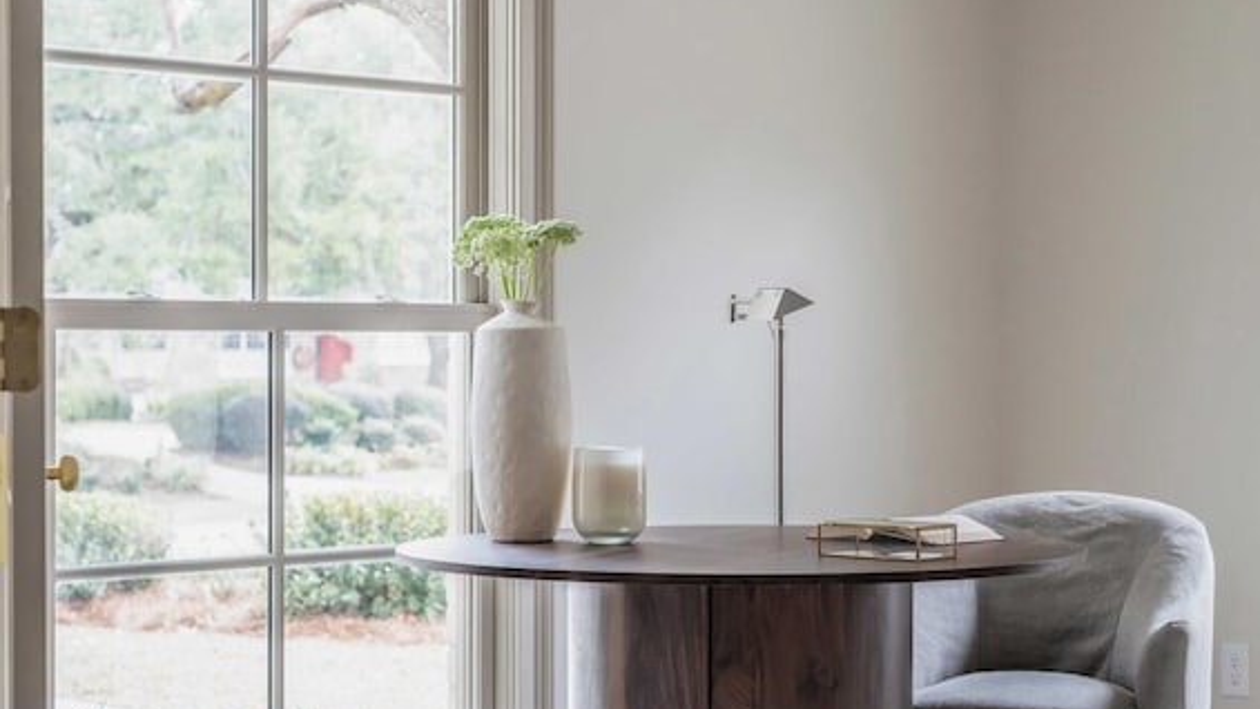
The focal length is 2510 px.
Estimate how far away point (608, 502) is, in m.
4.19
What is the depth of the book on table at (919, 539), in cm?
410.5
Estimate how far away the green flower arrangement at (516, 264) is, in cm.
441.0
